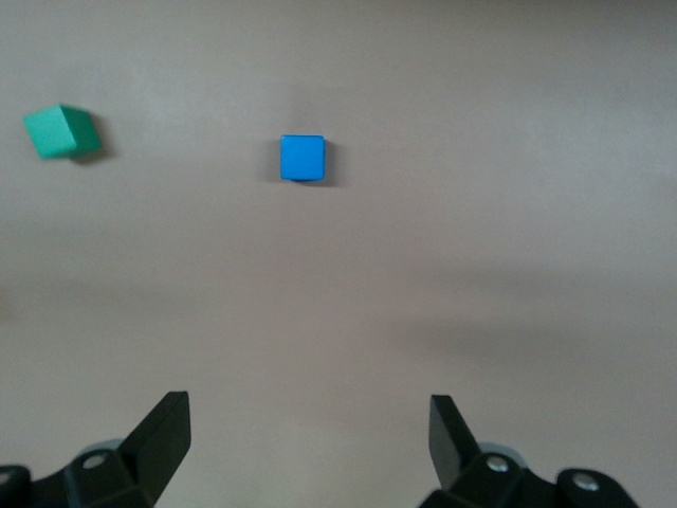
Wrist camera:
The camera sees the blue cube at a depth of 46.6 centimeters.
The physical width of the blue cube comes out to 5.2 centimeters.
